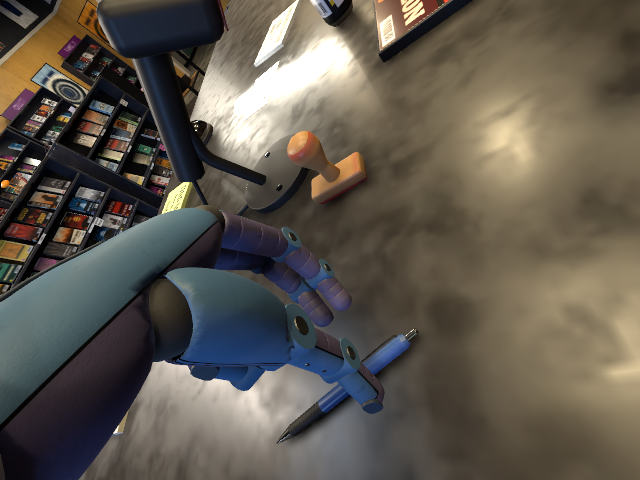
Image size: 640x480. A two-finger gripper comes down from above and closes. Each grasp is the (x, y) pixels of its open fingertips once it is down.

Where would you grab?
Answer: [[293, 177], [342, 139]]

